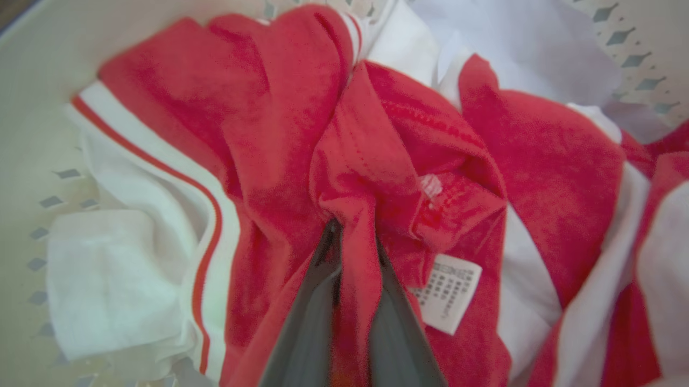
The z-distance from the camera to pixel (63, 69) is 8.0 centimetres.
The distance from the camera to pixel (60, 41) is 7.6 centimetres.
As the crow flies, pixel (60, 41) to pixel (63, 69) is 0.9 centimetres.
